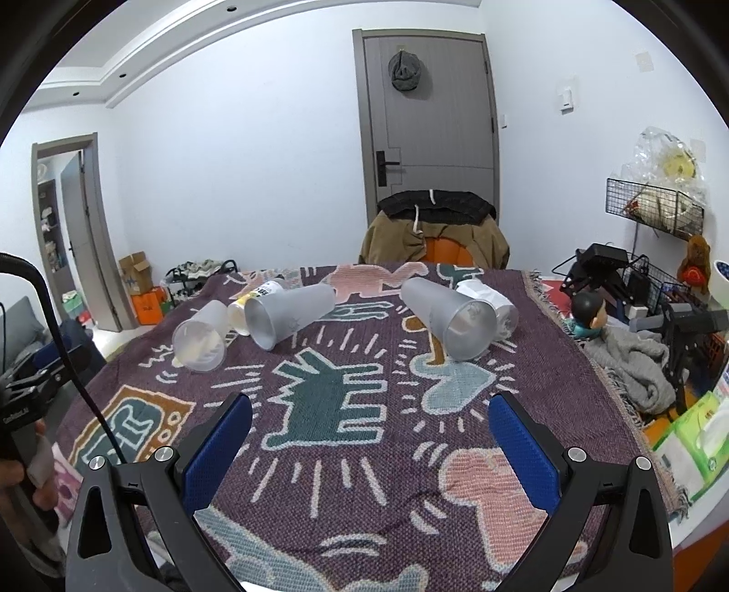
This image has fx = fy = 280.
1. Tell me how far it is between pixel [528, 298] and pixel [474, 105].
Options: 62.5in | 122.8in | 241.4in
62.5in
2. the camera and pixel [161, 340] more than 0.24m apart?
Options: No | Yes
Yes
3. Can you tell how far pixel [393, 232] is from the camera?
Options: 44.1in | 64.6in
44.1in
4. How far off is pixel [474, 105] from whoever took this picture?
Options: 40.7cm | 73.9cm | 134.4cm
134.4cm
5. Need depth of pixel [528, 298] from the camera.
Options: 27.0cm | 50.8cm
50.8cm
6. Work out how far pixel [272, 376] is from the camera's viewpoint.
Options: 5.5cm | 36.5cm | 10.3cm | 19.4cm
36.5cm
